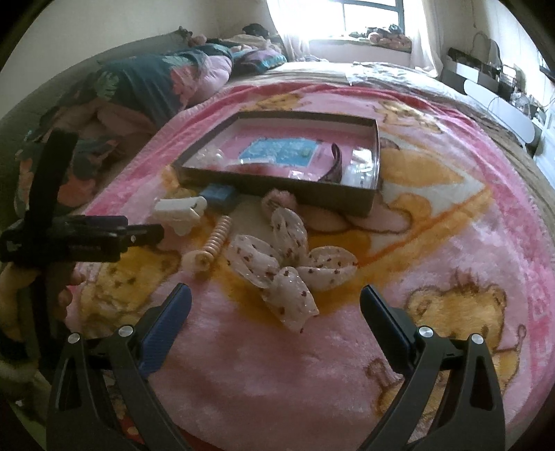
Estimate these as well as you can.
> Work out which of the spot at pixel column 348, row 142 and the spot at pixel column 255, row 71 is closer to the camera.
The spot at pixel column 348, row 142
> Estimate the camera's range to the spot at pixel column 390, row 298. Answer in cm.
16.1 centimetres
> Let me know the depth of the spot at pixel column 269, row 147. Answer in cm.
35.5 centimetres
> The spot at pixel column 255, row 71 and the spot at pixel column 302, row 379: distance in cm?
139.7 centimetres
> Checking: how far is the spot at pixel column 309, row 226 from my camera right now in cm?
23.3 centimetres
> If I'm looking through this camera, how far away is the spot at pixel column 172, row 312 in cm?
8.9 centimetres
